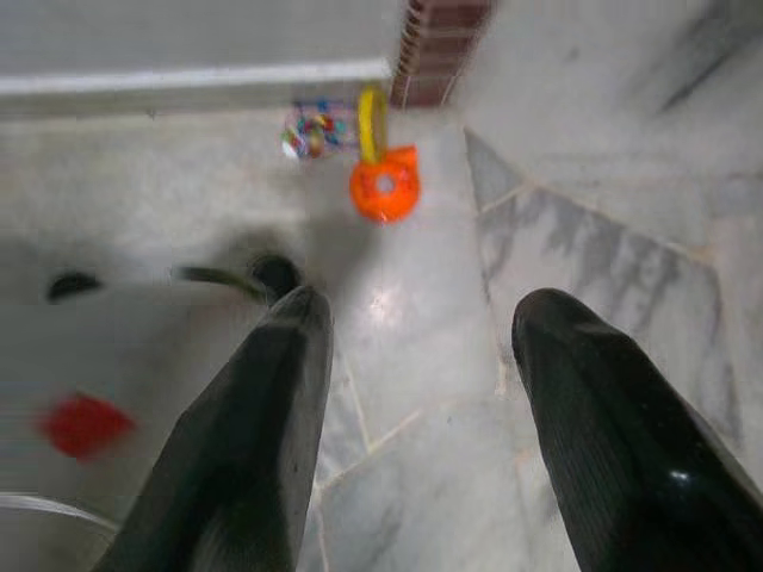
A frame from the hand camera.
<question>How wide does the orange toy at column 385, row 187 measure? No need to be exact. Write numbers in words.</question>
<answer>nine centimetres</answer>
